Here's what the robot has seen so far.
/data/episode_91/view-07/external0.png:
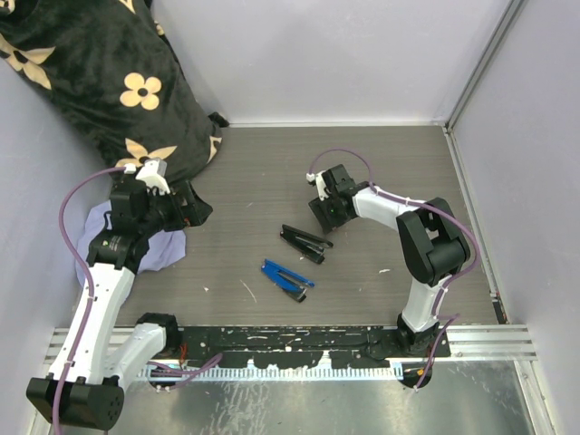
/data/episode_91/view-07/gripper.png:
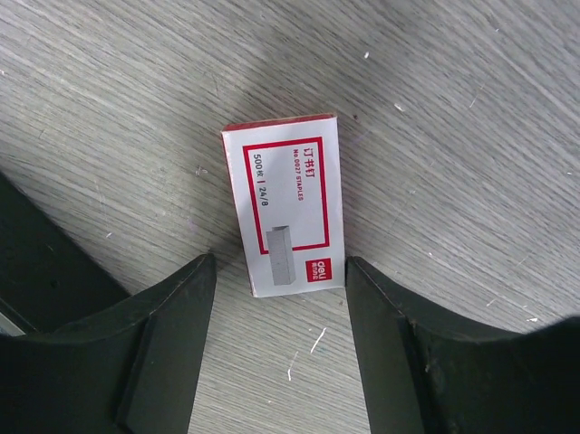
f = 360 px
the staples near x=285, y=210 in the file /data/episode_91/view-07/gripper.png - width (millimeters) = 38
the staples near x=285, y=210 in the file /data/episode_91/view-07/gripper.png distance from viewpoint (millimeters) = 129
